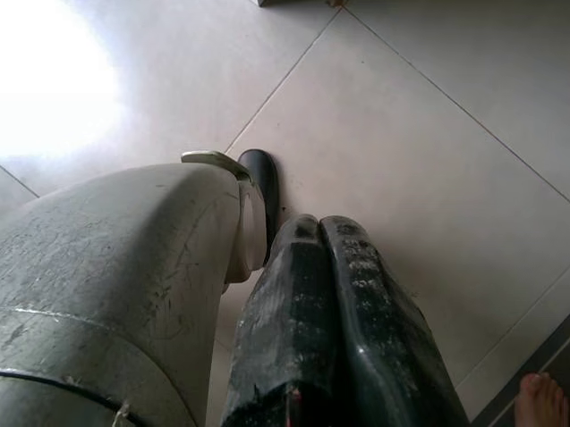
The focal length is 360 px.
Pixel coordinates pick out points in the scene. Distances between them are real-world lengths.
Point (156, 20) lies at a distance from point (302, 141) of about 0.318 m.
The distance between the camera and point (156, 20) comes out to 0.597 m.
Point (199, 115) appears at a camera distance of 0.617 m.
